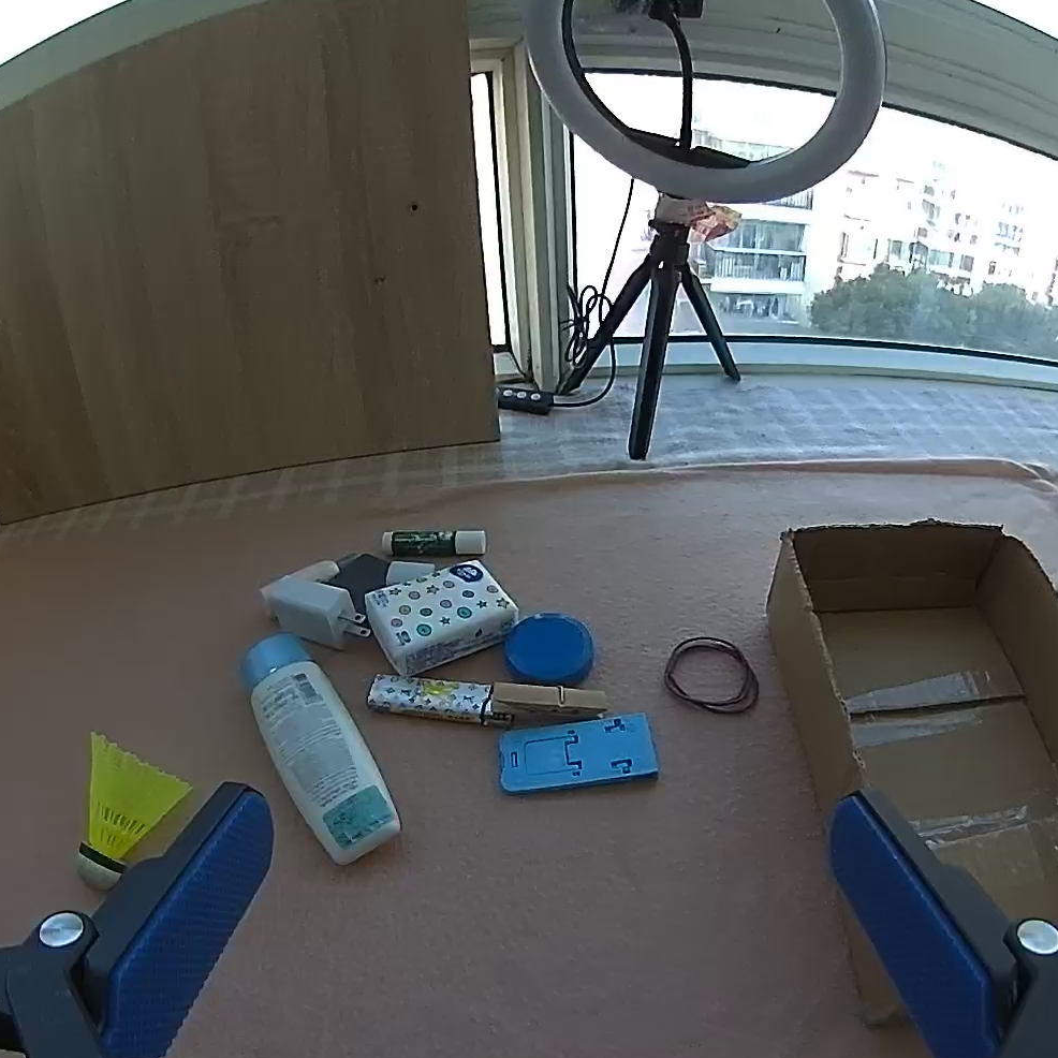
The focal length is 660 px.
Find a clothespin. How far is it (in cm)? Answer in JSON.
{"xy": [561, 701], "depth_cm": 33.6}
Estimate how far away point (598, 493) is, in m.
0.487
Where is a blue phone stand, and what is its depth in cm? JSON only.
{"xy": [578, 753], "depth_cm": 32.4}
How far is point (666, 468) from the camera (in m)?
0.508
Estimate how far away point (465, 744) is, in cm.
33.7
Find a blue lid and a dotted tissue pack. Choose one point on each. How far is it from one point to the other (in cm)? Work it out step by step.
Blue lid: at (548, 646), depth: about 36.7 cm
Dotted tissue pack: at (441, 614), depth: about 36.3 cm
Difference in the image plane: about 6.2 cm
Depth difference = 36.7 - 36.3 = 0.4 cm
Distance = sqrt(difference in the image plane^2 + depth difference^2) = sqrt(6.2^2 + 0.4^2) = 6.2 cm
